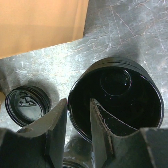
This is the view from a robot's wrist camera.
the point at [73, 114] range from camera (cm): 15.2
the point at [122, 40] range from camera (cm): 25.2
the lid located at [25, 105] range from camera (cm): 30.8
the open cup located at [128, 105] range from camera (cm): 19.5
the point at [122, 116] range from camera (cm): 18.4
